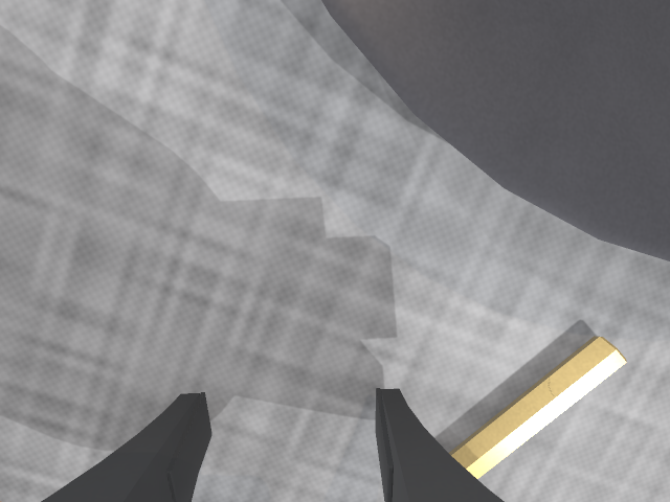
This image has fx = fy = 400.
Question: What is the distance between the camera and the surface at 565,279?
Answer: 3.4 inches

Question: Tell me how far into the scene the surface at 143,281 sits, measured from the camera.
Answer: 3.3 inches

Question: How far off is the surface at 443,179 from whoever took this picture?
Answer: 3.2 inches

